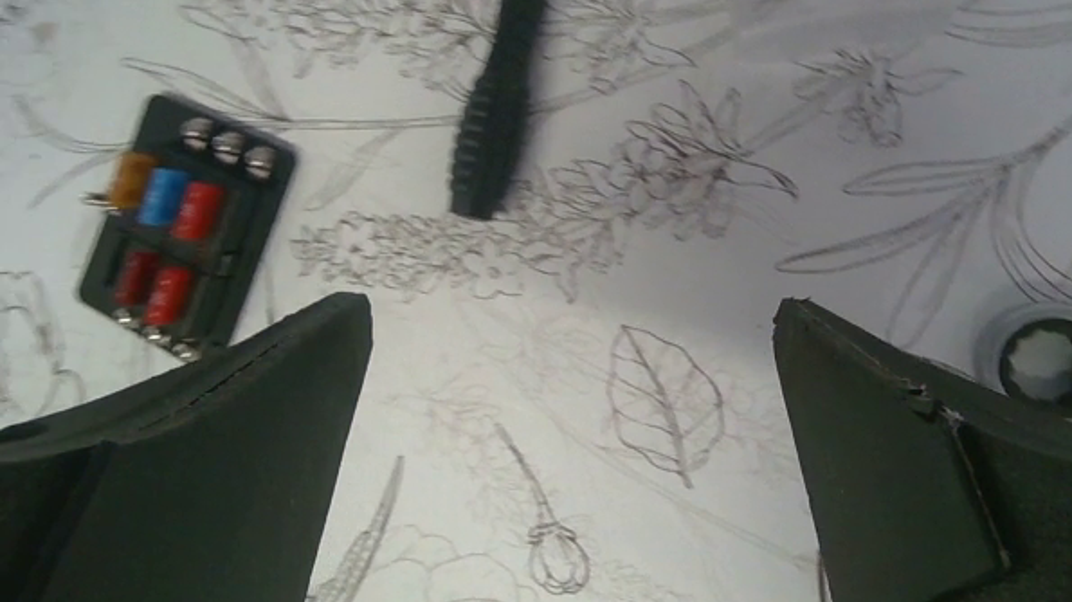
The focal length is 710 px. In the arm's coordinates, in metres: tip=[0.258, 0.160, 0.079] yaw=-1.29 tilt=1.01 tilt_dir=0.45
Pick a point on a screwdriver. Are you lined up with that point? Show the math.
Screwdriver: pixel (490, 137)
Where the gripper would land if lowered vertically: (626, 309)
Gap right in the image ~ -0.037 m
Gap up in the image ~ 0.052 m
Image right, in the arm's axes = (cos(yaw), sin(yaw)) = (cos(-1.29), sin(-1.29)) = (0.277, -0.961)
Image up, in the arm's axes = (-sin(yaw), cos(yaw)) = (0.961, 0.277)
Move = gap right * image right + gap up * image up = -0.037 * (0.277, -0.961) + 0.052 * (0.961, 0.277) = (0.040, 0.050) m
New position = tip + move = (0.258, 0.160) + (0.040, 0.050) = (0.298, 0.210) m
Length of the move = sqrt(0.040**2 + 0.050**2) = 0.064 m
Lined up (within 0.02 m)? 0.064 >= 0.02, so no
